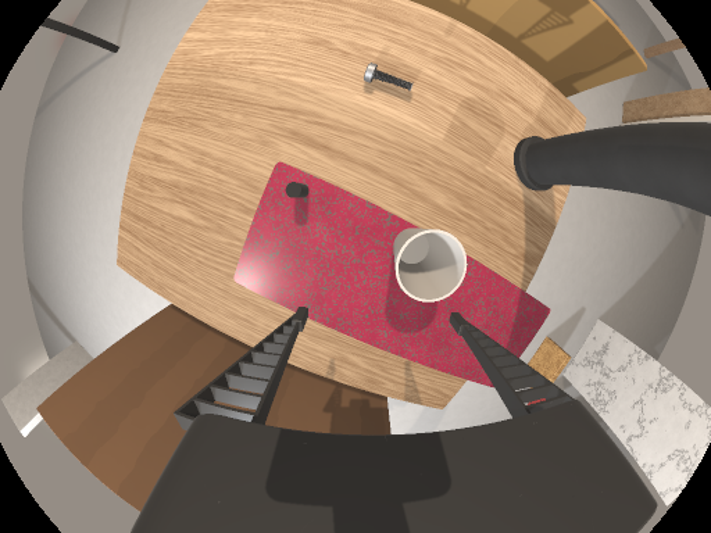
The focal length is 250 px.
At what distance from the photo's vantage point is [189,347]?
22.50 inches

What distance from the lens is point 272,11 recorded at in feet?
0.791

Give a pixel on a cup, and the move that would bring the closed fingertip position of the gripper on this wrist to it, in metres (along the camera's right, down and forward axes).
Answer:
(428, 264), offset (0.081, -0.039, 0.153)

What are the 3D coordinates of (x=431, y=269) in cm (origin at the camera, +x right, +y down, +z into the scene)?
(9.9, 0.5, 31.4)

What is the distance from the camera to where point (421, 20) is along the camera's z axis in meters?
0.246

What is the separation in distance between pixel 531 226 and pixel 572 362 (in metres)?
1.747

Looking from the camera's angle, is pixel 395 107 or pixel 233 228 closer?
pixel 395 107

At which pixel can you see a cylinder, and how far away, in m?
[297,190], 0.286 m

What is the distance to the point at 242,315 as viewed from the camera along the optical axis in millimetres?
388

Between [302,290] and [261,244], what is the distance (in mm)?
93

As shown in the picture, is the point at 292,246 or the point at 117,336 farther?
the point at 117,336

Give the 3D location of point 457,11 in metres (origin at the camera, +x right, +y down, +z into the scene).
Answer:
(0.212, -0.529, 0.282)

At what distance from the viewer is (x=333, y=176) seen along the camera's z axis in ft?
1.069

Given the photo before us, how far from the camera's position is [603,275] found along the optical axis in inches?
41.22

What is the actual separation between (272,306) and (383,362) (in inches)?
8.35

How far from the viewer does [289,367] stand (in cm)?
71.1

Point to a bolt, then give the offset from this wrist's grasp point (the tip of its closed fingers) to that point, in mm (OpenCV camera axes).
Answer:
[377,75], offset (11, -297, 90)

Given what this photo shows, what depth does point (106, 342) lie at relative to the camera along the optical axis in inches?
51.30

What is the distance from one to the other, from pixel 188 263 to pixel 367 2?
0.546 metres

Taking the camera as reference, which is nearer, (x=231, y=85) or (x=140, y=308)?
(x=231, y=85)
